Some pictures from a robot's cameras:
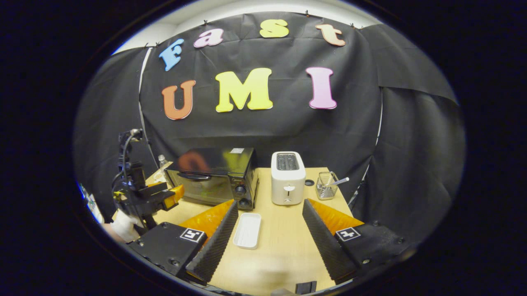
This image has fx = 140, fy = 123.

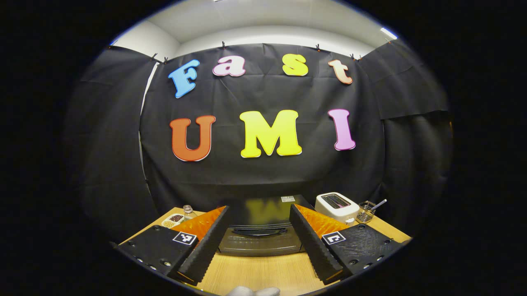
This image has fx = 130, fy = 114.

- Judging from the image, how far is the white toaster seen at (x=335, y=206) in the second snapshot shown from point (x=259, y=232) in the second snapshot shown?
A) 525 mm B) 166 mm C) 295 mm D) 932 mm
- C)
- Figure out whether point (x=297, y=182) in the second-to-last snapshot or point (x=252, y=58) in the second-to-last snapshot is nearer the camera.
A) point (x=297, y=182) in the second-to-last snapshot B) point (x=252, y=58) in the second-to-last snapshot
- A)
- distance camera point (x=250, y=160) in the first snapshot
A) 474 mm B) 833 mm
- A)
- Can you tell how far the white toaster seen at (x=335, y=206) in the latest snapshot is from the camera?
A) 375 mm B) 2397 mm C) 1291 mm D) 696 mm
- A)
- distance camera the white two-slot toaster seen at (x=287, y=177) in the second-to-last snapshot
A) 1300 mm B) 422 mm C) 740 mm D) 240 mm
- B)
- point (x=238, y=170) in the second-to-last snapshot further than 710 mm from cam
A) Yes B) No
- B)
